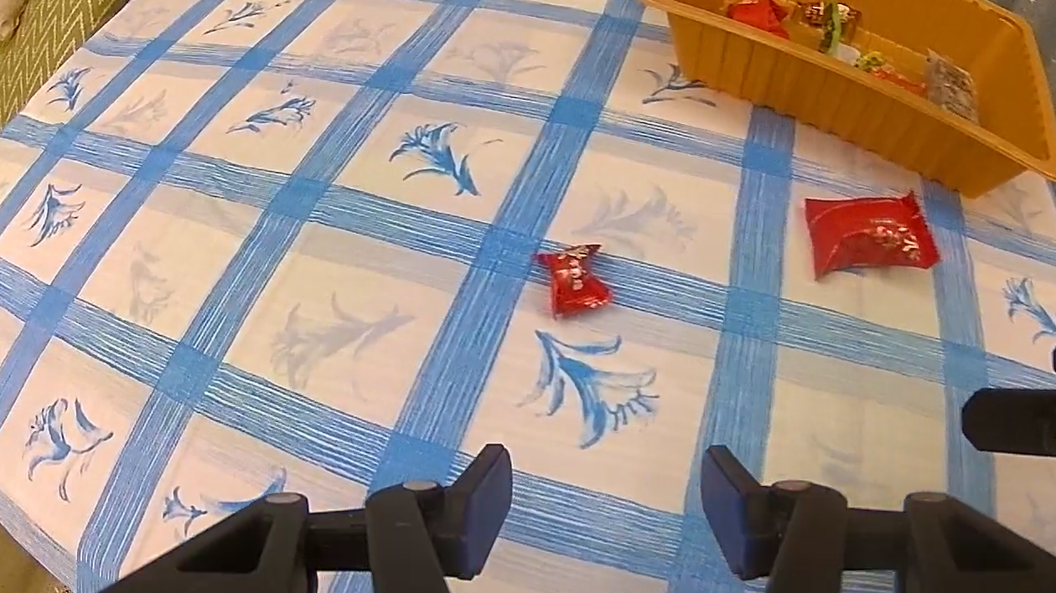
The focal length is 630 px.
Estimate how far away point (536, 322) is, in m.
0.273
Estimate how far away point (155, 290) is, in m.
0.259
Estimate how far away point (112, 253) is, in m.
0.267
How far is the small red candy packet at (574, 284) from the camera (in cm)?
29.1
